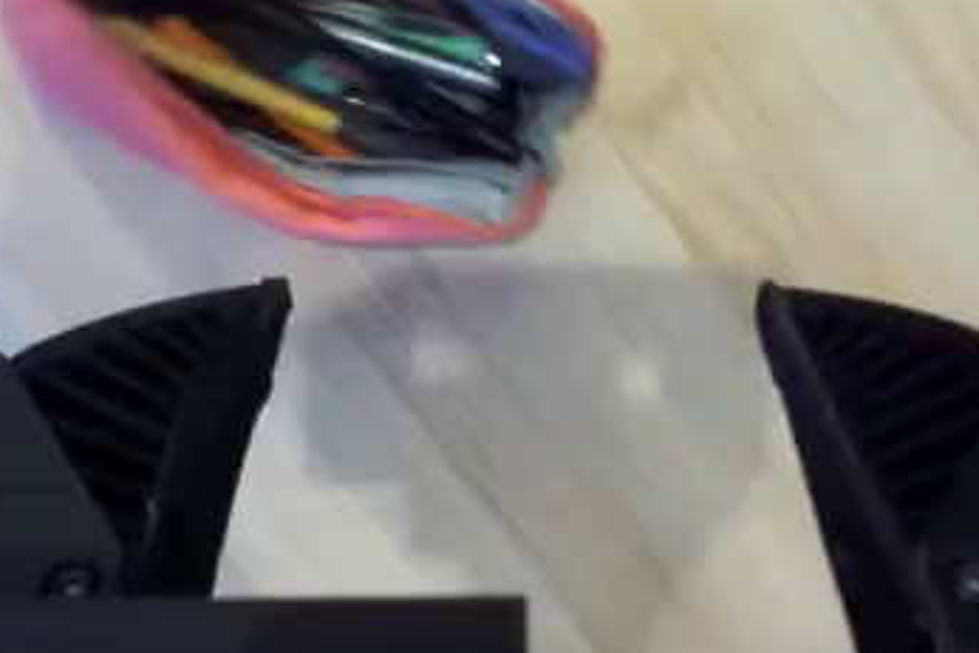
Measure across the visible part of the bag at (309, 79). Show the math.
Real size: about 21.3 cm
Opposite edges: (20, 61), (591, 98)
Size in the image = sqrt((591 - 20)^2 + (98 - 61)^2) = 572 px
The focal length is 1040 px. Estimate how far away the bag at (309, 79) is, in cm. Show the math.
Depth = focal length * real size / size in the image = 1040 * 21.3 / 572 = 38.7 cm
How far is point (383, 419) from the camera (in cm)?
43.3
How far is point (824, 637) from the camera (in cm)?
45.0
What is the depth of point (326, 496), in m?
0.430
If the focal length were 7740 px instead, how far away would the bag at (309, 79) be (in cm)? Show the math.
Depth = focal length * real size / size in the image = 7740 * 21.3 / 572 = 288.2 cm
